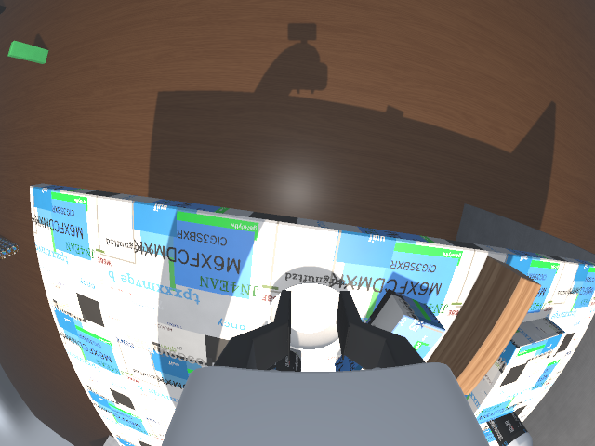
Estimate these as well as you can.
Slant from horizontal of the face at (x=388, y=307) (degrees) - 90 deg
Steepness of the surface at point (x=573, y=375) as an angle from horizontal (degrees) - 90 deg
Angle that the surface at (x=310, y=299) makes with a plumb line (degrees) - 90 deg
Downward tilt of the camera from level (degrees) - 76 deg
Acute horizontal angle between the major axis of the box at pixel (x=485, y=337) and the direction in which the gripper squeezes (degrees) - 73 deg
